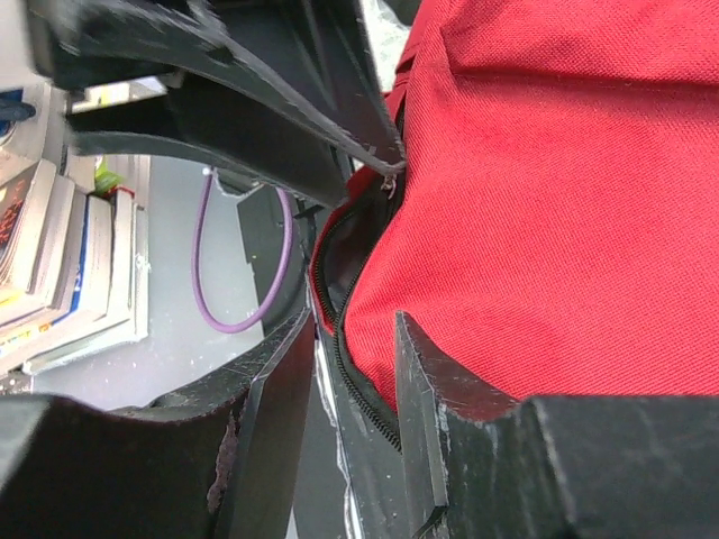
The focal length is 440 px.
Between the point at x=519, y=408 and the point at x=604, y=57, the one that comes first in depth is the point at x=519, y=408.
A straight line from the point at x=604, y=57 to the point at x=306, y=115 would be 4.4 inches long.
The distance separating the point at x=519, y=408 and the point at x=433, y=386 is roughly 1.9 inches.
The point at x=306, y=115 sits 6.2 inches from the camera.
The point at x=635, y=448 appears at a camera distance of 1.2 inches.
